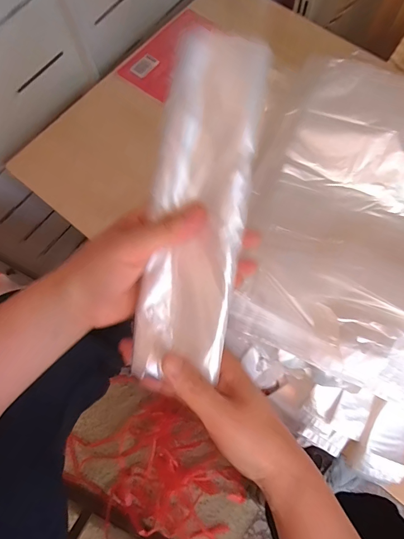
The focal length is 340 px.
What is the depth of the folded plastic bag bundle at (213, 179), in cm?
23.6
